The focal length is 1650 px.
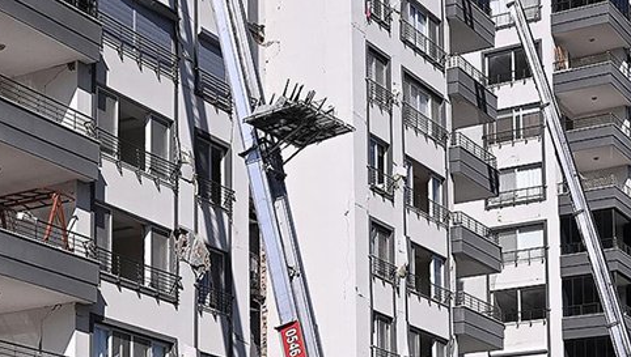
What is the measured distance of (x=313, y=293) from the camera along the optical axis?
197ft

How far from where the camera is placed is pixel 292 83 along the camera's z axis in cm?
6211

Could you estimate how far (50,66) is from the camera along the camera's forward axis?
162 feet

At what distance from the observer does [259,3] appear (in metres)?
62.9

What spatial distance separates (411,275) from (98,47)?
62.9 feet

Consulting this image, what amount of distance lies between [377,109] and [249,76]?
14.5 m

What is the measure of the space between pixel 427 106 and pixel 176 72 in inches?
640

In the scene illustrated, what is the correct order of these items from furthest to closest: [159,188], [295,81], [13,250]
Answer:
1. [295,81]
2. [159,188]
3. [13,250]

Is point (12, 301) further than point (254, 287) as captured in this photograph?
No

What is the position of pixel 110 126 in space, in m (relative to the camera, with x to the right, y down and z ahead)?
(-6.30, -1.61, 50.70)

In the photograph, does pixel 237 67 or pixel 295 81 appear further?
pixel 295 81

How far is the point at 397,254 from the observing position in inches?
2472

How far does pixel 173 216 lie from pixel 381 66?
14.5 m

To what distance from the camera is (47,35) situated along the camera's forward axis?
46701mm

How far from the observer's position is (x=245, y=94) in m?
48.5

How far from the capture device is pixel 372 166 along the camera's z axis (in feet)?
203

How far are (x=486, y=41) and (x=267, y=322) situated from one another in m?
20.6

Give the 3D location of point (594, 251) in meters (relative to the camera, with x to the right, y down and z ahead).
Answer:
(12.77, 3.35, 75.92)

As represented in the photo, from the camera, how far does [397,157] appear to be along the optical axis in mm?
63791

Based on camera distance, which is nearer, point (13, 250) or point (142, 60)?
point (13, 250)

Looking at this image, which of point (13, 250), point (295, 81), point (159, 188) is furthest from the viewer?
point (295, 81)

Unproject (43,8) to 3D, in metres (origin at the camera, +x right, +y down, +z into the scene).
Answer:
(-7.65, -4.80, 46.43)

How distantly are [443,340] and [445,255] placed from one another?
3.51 meters
